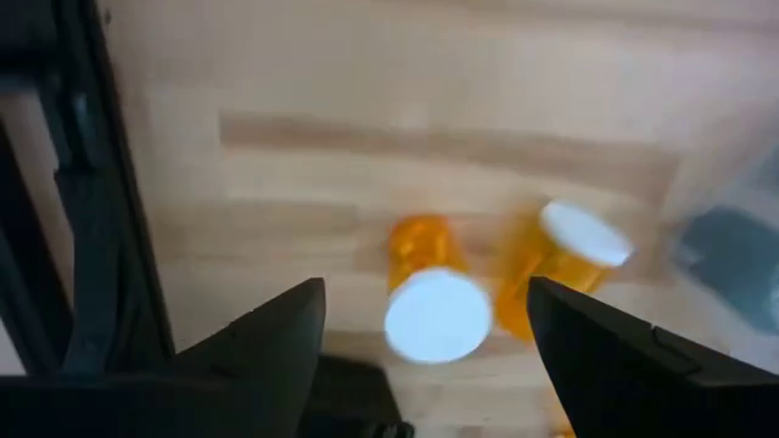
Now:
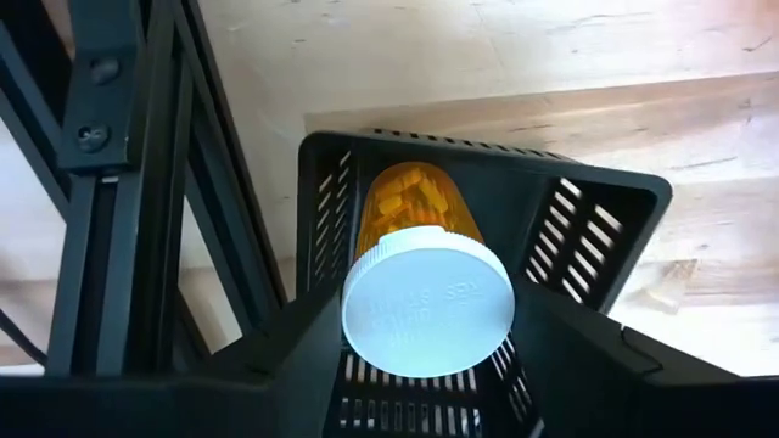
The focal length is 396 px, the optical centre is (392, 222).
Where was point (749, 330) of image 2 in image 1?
out of view
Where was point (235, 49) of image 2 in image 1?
[177, 290]
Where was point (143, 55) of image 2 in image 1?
[116, 334]
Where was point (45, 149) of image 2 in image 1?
[30, 344]
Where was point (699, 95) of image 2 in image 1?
hidden
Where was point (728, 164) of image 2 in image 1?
[489, 378]
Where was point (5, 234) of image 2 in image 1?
out of view
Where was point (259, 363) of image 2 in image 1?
on the gripper
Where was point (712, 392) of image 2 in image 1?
on the gripper
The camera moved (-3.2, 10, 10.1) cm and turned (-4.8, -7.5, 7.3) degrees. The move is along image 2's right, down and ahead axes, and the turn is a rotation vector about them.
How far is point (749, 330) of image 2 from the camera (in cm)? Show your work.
In image 1: out of view, so can't triangulate
Depth ~ 22.2 cm
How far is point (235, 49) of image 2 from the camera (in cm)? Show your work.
In image 1: (177, 290)
Lens distortion: small
With the camera's turn undone = (177, 290) rotated by (4.8, 7.5, -7.3) degrees = (250, 275)
Parallax in y = 275 - 49 = 226 px
Pixels from centre = 275 - 222 = 53 px
Depth = (focal length * move down - pixels from centre * move ahead) / parallax = (396 * 10 - 53 * 10.1) / 226 = (3960 - 535.3) / 226 = 3424.7 / 226 = 15.2 cm
